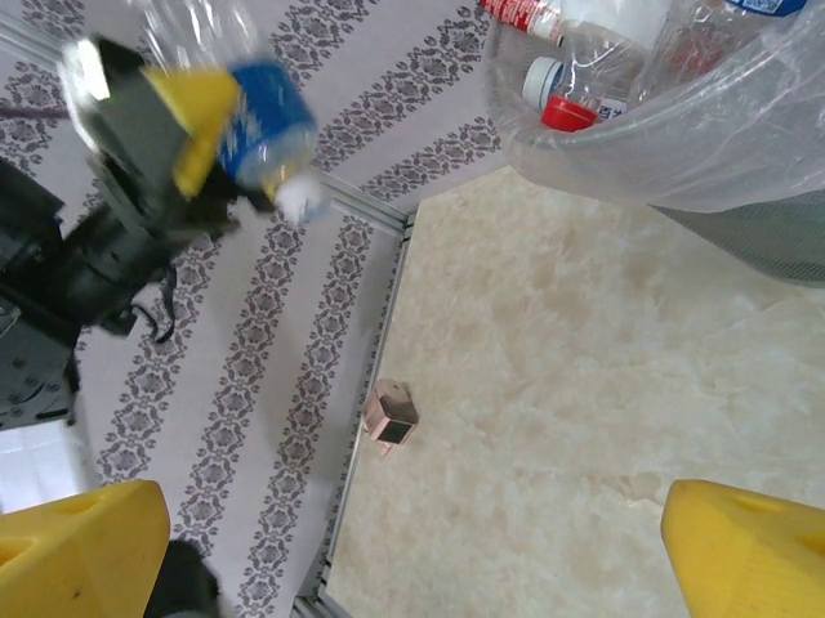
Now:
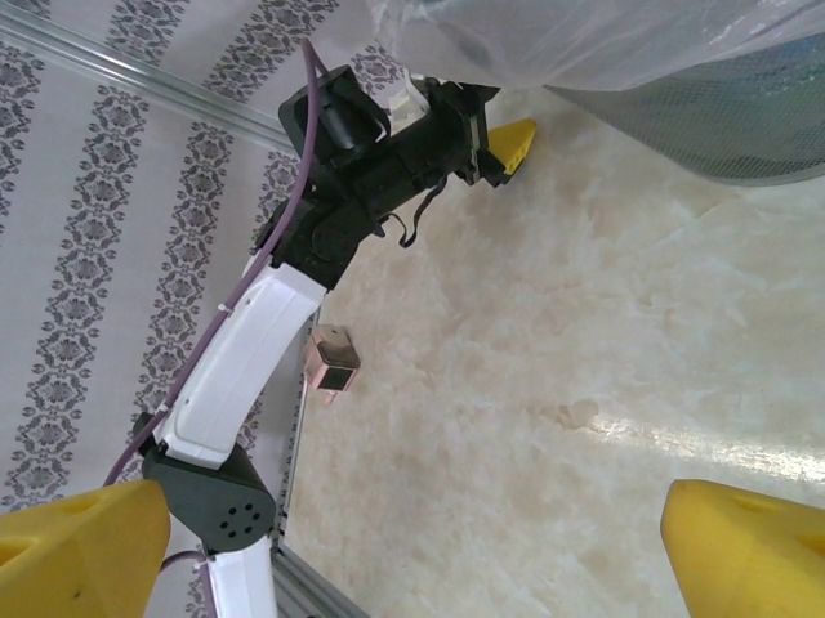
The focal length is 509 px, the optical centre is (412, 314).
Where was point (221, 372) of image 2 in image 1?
moved
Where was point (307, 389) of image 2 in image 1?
[361, 440]
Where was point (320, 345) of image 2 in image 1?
[382, 399]
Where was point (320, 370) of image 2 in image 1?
[381, 422]
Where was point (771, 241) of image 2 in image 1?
out of view
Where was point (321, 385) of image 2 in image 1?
[380, 437]
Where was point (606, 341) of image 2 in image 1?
[669, 418]
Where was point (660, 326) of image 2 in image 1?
[724, 408]
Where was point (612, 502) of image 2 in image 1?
[674, 575]
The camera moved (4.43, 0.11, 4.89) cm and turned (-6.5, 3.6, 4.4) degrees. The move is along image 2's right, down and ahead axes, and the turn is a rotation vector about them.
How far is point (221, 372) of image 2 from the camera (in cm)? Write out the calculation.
Same point in image 1: it moved, so can't triangulate
Depth ≈ 39.7 cm
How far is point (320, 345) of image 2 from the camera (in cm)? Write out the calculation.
Same point in image 1: (382, 399)
Lens distortion: small
Without the rotation = (382, 399) rotated by (6.5, -3.6, -4.4) degrees = (355, 344)
Parallax in x = 355 - 320 = 35 px
Pixels from centre = 355 - 412 = -57 px
Depth = (focal length * move right - pixels from centre * move ahead) / parallax = (509 * 4.43 - (-57) * 4.89) / 35 = (2254.87 - (-278.73)) / 35 = 2533.6 / 35 = 72.4 cm
